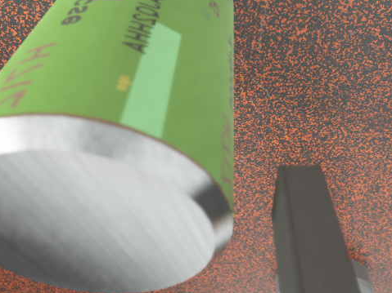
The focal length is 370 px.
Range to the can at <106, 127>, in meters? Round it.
about 0.07 m
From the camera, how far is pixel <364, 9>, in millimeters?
about 165 mm
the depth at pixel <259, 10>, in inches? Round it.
about 7 in
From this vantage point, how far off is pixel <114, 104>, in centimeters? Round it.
about 7 cm
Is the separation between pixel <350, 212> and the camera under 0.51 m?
yes
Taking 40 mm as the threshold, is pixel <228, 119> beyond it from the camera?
yes
